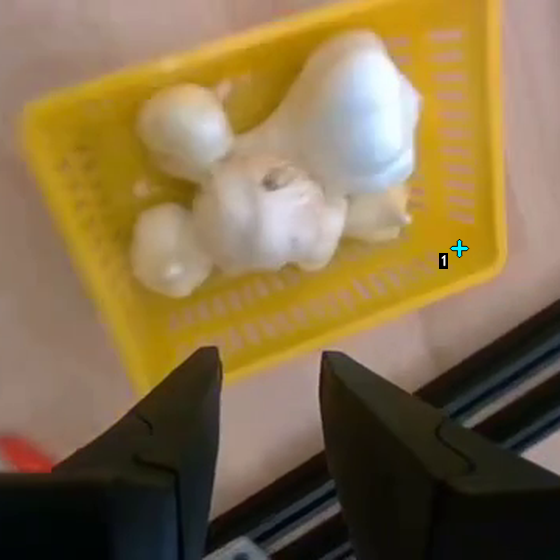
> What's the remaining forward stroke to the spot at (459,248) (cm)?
Estimated 11.1 cm.
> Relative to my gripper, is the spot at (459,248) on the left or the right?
Hmm, right.
